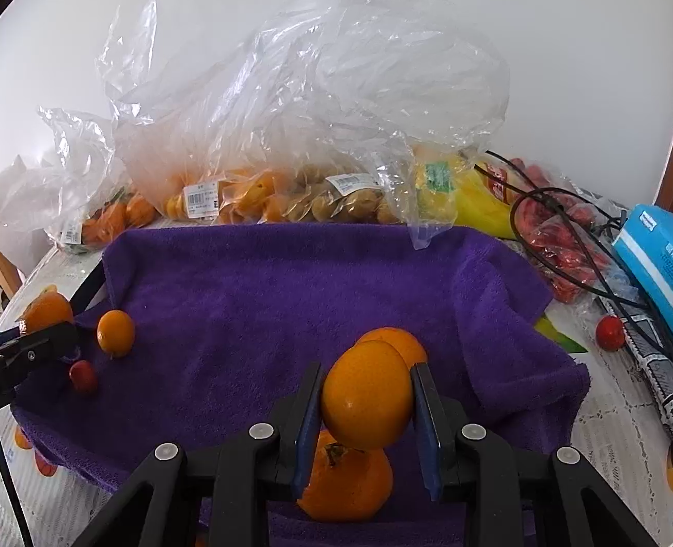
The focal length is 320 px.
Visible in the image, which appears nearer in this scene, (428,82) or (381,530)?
(381,530)

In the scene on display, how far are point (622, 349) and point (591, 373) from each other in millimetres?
57

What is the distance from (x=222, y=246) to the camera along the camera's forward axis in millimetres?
259

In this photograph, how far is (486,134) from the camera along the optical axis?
181 millimetres

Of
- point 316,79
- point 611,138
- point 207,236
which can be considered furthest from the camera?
point 611,138

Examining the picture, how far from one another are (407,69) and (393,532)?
24.5cm

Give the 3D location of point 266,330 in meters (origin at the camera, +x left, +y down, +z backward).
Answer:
(0.047, 0.038, -0.209)

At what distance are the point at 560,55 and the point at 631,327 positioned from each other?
1.061 ft

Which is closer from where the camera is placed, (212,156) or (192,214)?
(212,156)

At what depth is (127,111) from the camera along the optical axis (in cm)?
18.1

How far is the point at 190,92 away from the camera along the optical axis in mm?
202

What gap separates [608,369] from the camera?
6.20 inches

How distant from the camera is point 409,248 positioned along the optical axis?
23.7 centimetres

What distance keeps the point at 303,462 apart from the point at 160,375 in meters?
0.157

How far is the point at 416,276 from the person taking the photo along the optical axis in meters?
0.235

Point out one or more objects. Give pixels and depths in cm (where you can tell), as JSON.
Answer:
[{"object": "small red fruit", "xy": [83, 376]}, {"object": "little orange", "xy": [115, 333], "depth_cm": 18.2}, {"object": "stemmed mandarin", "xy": [346, 477], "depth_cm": 10.1}, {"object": "small smooth orange", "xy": [367, 396], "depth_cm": 9.0}, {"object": "loose red fruit", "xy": [611, 332], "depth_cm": 16.6}, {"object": "large mandarin", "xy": [49, 311]}]

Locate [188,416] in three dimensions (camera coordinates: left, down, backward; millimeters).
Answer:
(89, 82, -160)

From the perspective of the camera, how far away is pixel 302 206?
0.297 metres
